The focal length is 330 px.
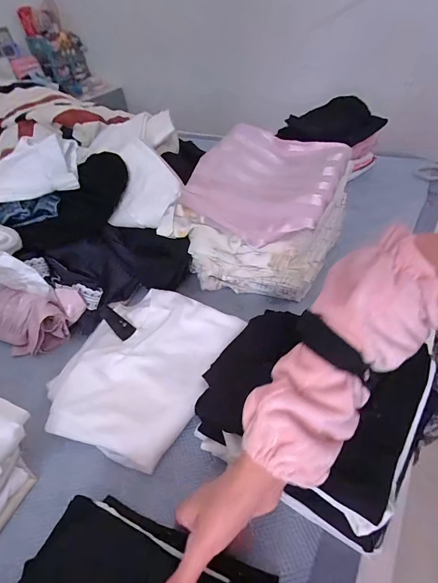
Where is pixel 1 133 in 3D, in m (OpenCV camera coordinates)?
(-0.792, -0.575, 1.246)

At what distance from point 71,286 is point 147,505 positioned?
35.3 centimetres

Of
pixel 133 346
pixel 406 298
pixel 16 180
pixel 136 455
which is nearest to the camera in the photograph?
pixel 406 298

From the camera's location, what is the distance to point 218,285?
63.6 cm

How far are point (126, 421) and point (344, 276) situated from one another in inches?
12.61

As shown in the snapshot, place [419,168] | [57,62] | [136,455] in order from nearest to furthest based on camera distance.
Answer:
[136,455]
[419,168]
[57,62]

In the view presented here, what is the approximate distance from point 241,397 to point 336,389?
175 mm

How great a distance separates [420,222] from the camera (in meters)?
0.80

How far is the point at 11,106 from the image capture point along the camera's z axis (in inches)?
48.34

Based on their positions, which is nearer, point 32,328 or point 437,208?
point 32,328

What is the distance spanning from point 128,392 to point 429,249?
0.39m

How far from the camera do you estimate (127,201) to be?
2.110 ft

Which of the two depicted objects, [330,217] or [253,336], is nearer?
[253,336]

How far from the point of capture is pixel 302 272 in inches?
21.48

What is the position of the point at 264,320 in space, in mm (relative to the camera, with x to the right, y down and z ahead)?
(65, 41, 466)

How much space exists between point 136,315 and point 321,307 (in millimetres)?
364

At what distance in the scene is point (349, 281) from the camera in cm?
27.5

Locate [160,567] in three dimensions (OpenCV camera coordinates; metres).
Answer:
(-0.055, 0.261, 0.309)

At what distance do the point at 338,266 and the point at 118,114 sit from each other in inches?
48.58

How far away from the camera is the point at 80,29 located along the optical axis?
6.829 ft

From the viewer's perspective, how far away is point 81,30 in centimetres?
208.9

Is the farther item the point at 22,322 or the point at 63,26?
the point at 63,26

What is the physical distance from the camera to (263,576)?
12.62 inches
